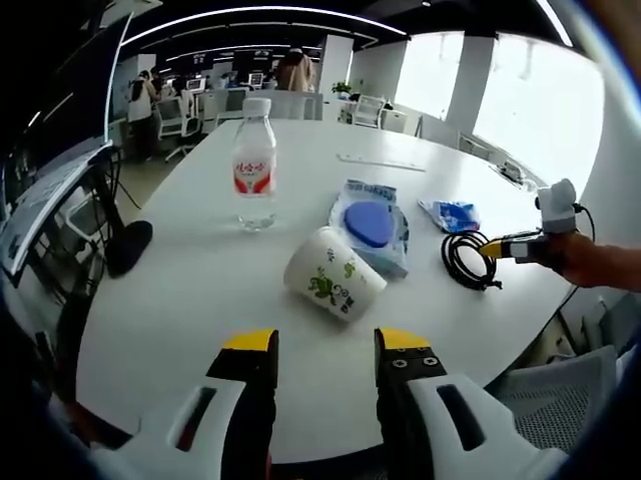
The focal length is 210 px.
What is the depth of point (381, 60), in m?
3.752
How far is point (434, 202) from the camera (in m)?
0.380
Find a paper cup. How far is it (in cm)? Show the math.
Pixel: (324, 270)
Edge pixels: (299, 247), (364, 311)
Apparent span = √((364 - 299)² + (311 - 247)²) = 91 px
True span ≈ 7.9 cm
Depth = focal length × true span / apparent span = 210 × 7.9 / 91 = 18.2 cm
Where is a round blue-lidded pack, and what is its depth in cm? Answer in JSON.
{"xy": [368, 219], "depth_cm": 31.7}
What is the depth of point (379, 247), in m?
0.285
